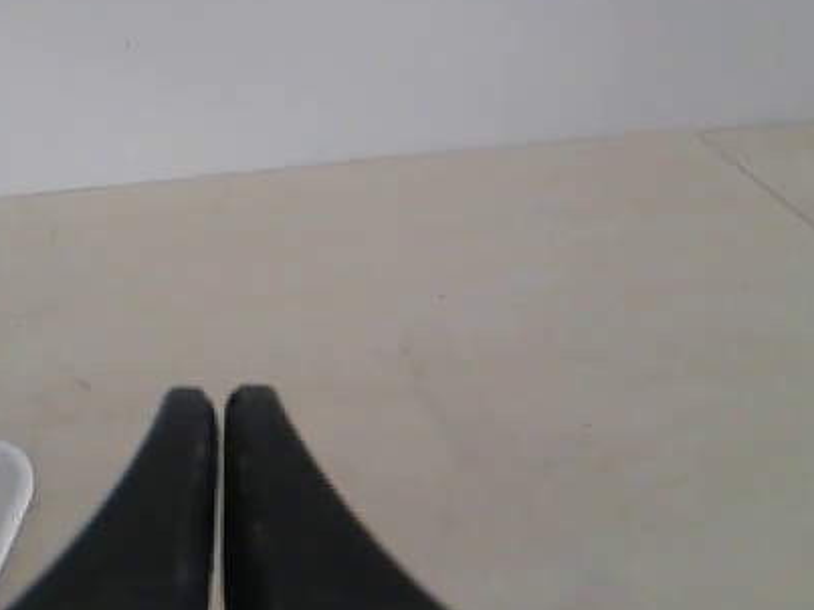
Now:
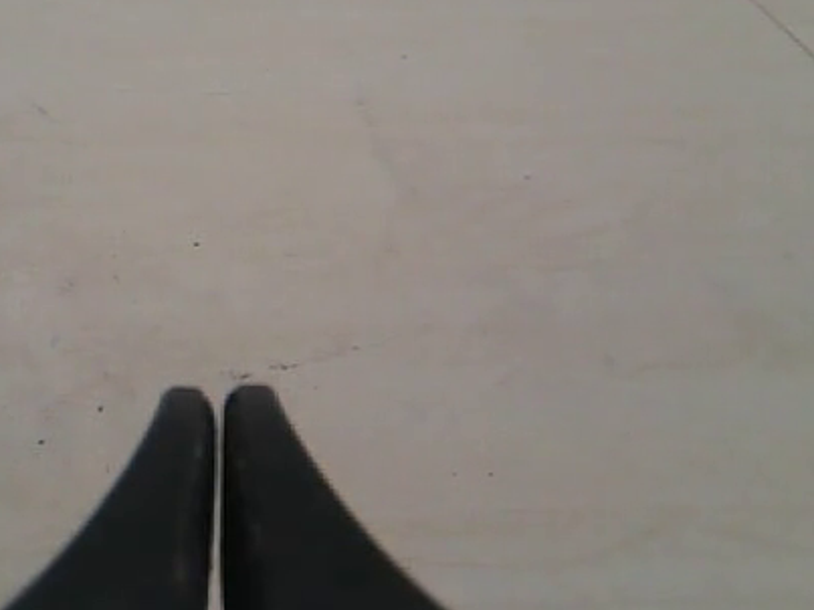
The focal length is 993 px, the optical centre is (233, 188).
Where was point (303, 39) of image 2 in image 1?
[340, 283]
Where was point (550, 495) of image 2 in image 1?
out of view
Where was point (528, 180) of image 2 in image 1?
[587, 427]
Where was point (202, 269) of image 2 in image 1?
hidden
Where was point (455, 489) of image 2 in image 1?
out of view
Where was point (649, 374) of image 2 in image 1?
out of view
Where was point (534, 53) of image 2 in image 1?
[574, 281]
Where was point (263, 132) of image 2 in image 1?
[309, 391]
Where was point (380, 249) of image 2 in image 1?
[443, 521]
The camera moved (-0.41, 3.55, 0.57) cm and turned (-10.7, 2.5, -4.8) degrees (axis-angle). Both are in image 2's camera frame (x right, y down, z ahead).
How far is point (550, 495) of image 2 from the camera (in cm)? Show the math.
Same point in image 1: out of view, so can't triangulate
Depth by eye: about 30.7 cm
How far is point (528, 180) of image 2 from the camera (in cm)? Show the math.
Same point in image 1: (587, 427)
Lens distortion: small
Without the rotation = (587, 427) rotated by (10.7, -2.5, 4.8) degrees = (517, 261)
Disparity in y = 261 - 180 = 81 px
Pixels from centre = 261 - 188 = 73 px
Depth = (focal length * move down - pixels from centre * move ahead) / disparity = (993 * 3.55 - 73 * 0.57) / 81 = (3525.15 - 41.61) / 81 = 3483.54 / 81 = 43.0 cm
